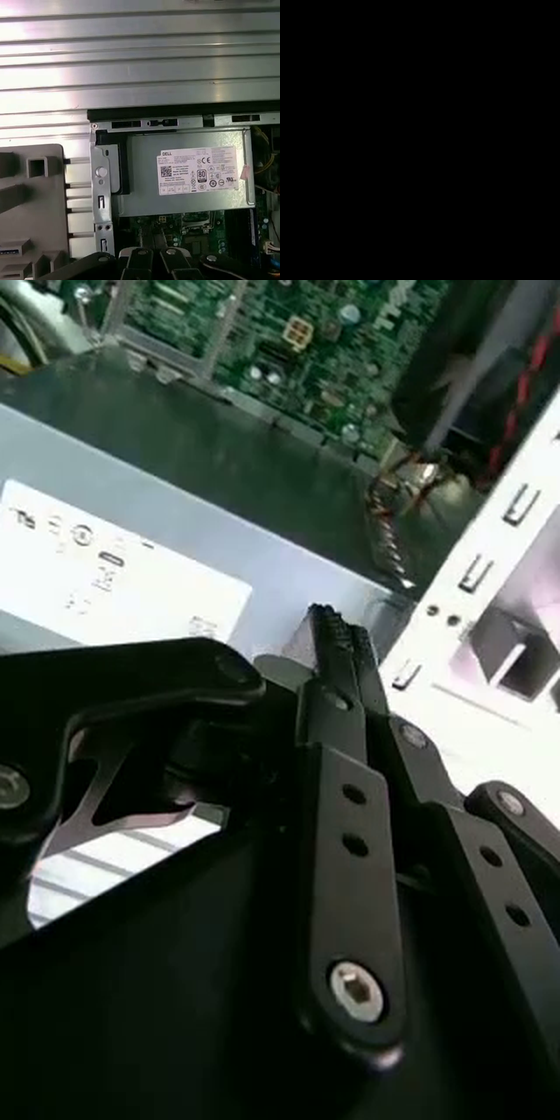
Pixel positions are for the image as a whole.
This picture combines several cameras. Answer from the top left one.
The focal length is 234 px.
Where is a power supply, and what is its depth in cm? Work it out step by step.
Location: (186, 171)
Edge pixels: (127, 174), (251, 166)
Size in pixels = √((251 − 127)² + (174 − 166)²) = 124 px
Actual size ≈ 12.1 cm
Distance = focal length × actual size ÷ size in pixels = 234 × 12.1 ÷ 124 = 22.8 cm
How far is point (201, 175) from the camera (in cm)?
22.4
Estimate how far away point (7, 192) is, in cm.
32.1
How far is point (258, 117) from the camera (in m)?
0.218
